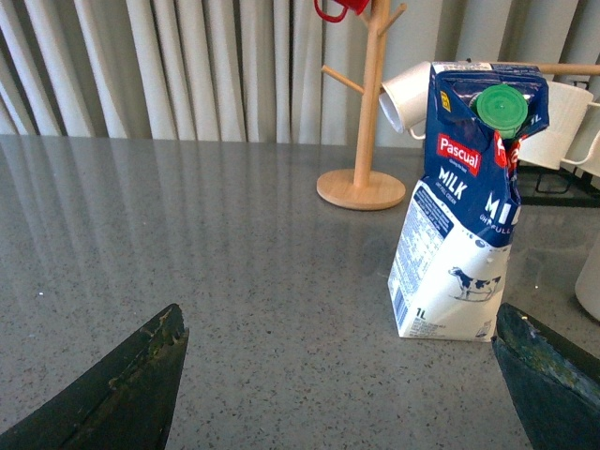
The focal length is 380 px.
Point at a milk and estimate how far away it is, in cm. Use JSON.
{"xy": [467, 202], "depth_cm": 24.0}
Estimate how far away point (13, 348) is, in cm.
27.3
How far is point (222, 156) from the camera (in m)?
0.674
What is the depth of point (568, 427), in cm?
7.5
